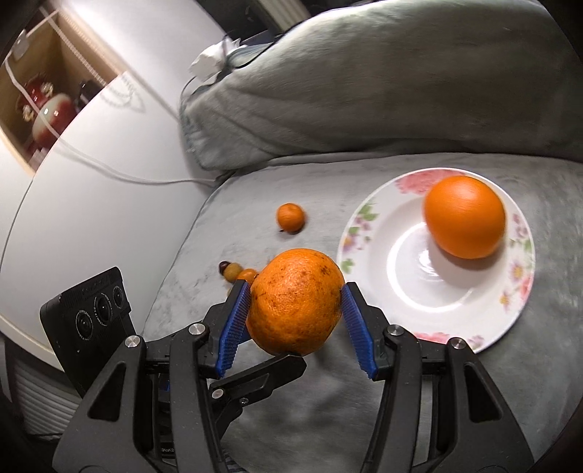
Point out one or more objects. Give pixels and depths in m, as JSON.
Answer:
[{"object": "smooth orange", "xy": [465, 218], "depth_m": 0.125}, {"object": "plate", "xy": [413, 297], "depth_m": 0.165}]

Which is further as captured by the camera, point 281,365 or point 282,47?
point 282,47

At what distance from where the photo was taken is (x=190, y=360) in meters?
0.056

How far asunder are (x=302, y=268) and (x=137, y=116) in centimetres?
49.6

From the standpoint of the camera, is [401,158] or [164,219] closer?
[401,158]

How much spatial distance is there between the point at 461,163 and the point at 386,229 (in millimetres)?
135

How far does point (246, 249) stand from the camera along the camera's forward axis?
1.088ft

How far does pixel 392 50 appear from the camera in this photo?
0.489 ft

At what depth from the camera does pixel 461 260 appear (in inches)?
6.08

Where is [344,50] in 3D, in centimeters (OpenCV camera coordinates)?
(5.3, -18.5, 17.2)

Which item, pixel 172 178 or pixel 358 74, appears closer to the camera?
pixel 358 74

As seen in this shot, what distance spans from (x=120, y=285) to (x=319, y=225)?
227mm

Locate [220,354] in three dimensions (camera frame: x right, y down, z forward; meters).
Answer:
(-0.025, 0.043, 0.066)

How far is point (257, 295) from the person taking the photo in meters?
0.118

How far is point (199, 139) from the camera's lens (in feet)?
1.385

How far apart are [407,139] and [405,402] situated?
0.288m

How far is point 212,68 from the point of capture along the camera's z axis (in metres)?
0.305

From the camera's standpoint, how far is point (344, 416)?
135 millimetres
